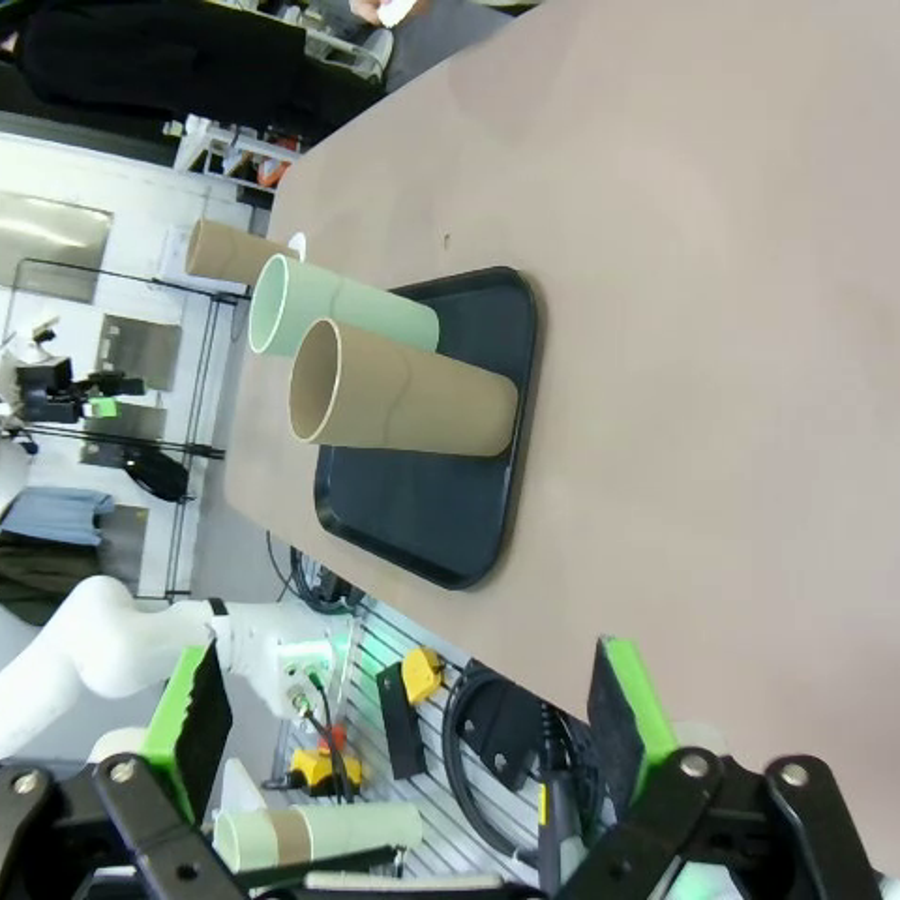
Hey, can you tell me if the tan cup at 364,389 is wider than 3 centimetres? Yes or no?
Answer:
yes
So if the tan cup at 364,389 were to go to where the tray at 422,510 is, what's that move in the camera's left/right, up/down and forward/back? Use cm.
Answer:
right: 4.3 centimetres, down: 8.8 centimetres, forward: 18.0 centimetres
the spot where the tan cup at 364,389 is: what camera-relative move (left/right, up/down, forward/back) gets the mint green cup at 299,295 there? Use cm.
Answer:
right: 5.8 centimetres, down: 8.9 centimetres, back: 10.2 centimetres
